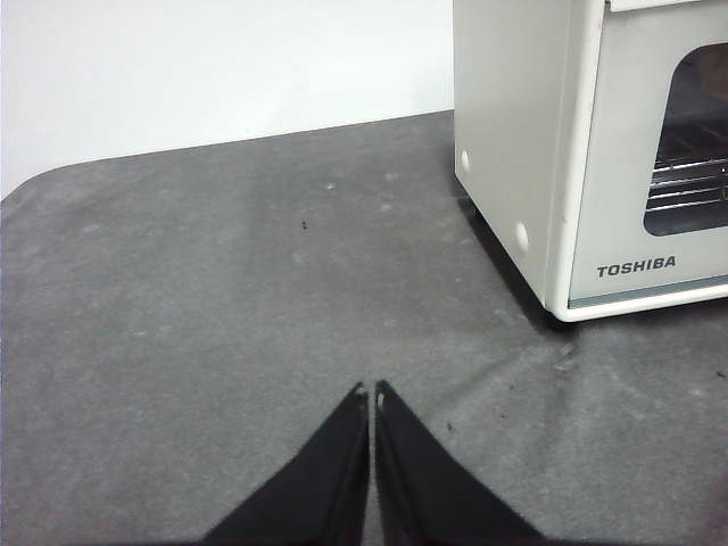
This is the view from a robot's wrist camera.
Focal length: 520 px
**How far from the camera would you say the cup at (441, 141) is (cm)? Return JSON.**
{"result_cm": null}

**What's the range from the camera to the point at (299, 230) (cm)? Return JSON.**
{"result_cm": 46.1}

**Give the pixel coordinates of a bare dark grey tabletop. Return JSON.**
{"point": [229, 296]}

